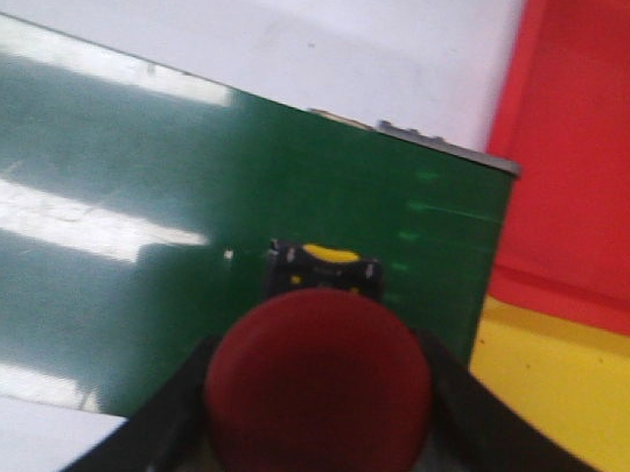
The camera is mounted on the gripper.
Distance (the spot at pixel x=362, y=86, the spot at pixel x=348, y=126) (inches) ... 3.4
farther target (the spot at pixel x=160, y=134, the spot at pixel x=506, y=372) ... spot at pixel x=506, y=372
distance from the spot at pixel x=160, y=134 to the spot at pixel x=491, y=25 (inches) ... 9.1
the spot at pixel x=491, y=25 z-depth (inches) ... 14.3
the spot at pixel x=362, y=86 depth estimate (inches) ... 13.5
the spot at pixel x=40, y=117 range from camera (inches) ... 9.3
